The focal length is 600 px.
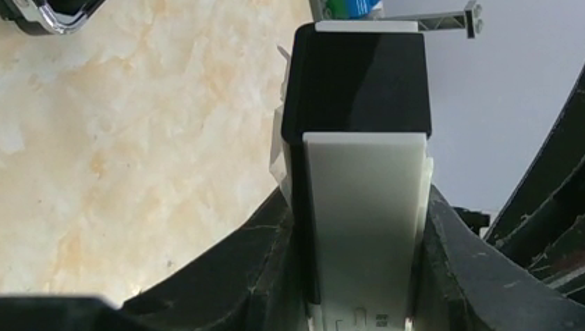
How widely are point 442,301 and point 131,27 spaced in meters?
0.322

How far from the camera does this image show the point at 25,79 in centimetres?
30.1

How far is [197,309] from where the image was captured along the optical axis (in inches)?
2.93

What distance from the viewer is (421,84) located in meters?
0.095

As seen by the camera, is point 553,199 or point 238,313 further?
point 553,199

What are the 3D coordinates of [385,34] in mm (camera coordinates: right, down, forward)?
(16, -23, 101)

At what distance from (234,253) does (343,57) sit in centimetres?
3.6

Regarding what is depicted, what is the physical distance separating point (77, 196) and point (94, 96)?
55 mm

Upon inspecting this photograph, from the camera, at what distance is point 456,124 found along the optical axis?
88.3cm

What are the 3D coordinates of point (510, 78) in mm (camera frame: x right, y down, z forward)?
(307, -122, 812)

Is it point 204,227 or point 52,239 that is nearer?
point 52,239

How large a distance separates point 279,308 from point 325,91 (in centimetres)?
3.4

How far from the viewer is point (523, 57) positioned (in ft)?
2.587

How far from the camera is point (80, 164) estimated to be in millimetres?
333

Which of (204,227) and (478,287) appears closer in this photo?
(478,287)

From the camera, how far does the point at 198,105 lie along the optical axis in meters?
0.423

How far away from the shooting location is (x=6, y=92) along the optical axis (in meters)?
0.292

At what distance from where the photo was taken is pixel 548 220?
0.185m

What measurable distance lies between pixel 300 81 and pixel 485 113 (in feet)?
2.658

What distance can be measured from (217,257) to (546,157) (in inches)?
5.20

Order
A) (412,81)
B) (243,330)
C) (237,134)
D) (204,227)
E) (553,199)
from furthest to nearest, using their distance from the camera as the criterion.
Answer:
(237,134)
(204,227)
(553,199)
(412,81)
(243,330)

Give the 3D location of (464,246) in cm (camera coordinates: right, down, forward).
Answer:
(2.8, 1.3, 9.7)

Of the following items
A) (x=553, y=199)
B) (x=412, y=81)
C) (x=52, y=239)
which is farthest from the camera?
(x=52, y=239)
